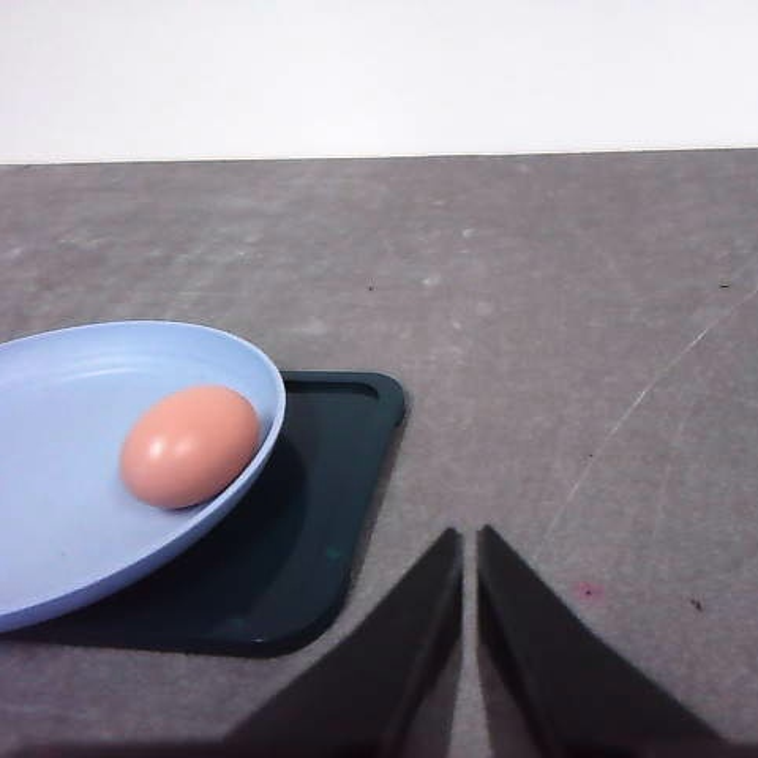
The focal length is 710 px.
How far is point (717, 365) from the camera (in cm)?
37.7
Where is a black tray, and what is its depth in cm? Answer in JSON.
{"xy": [258, 588], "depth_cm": 26.2}
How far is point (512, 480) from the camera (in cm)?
31.0
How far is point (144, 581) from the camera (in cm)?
26.7
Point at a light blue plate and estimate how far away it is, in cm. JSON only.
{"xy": [51, 536], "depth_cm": 28.6}
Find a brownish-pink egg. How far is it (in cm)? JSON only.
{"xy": [191, 442], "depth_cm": 27.6}
